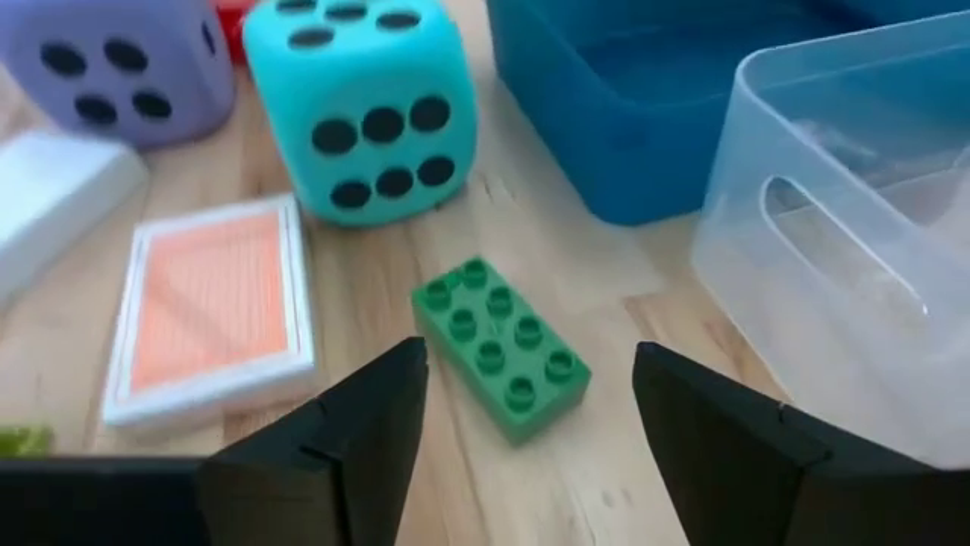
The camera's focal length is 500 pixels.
- Reading the objects left to right like words in a sentence, does the green brick at pixel x=523, y=370 come after or before the die at pixel x=358, y=65?
- After.
- Would light from a torch held at the die at pixel x=358, y=65 have to travel left or right across the picture to reach the green brick at pixel x=523, y=370?
- Right.
